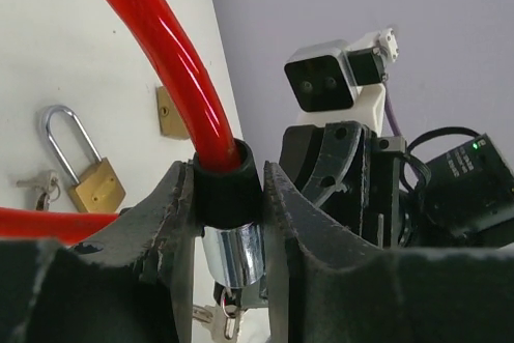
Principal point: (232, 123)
(1) To reach the key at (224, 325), what x, y, z offset in centimeters should be added to the fingertip position? Axes are the camera's: x right, y down, z forward.
Solution: (-0.4, 7.1, 2.8)
(2) Tell me the x, y, z offset in centimeters from the gripper's fingertips to the brass padlock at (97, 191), along camera axes x right, y down, z forward.
Solution: (-12.5, 4.5, 22.8)
